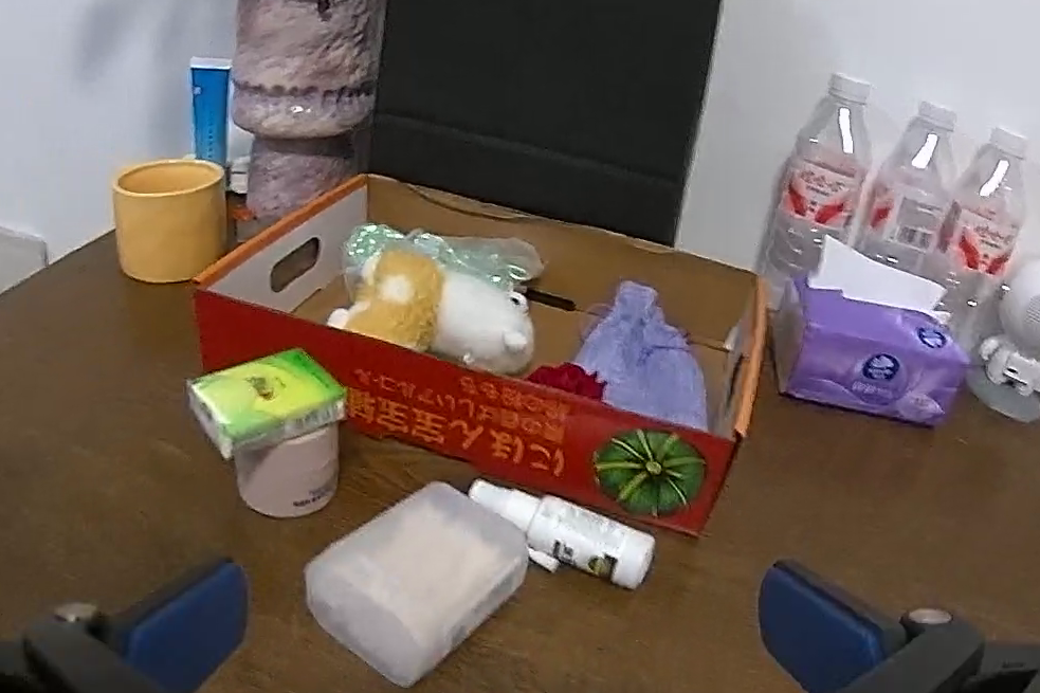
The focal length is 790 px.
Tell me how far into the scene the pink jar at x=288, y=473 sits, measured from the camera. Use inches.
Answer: Maybe 15 inches.
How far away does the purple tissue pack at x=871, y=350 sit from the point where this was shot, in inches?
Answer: About 21 inches from the camera.
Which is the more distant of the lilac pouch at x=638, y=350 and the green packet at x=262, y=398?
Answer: Probably the lilac pouch.
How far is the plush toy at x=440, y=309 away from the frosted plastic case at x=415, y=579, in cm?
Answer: Straight line: 22 centimeters.
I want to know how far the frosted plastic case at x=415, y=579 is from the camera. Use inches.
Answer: 13 inches, roughly.
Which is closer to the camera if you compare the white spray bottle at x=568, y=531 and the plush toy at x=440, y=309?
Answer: The white spray bottle is closest.
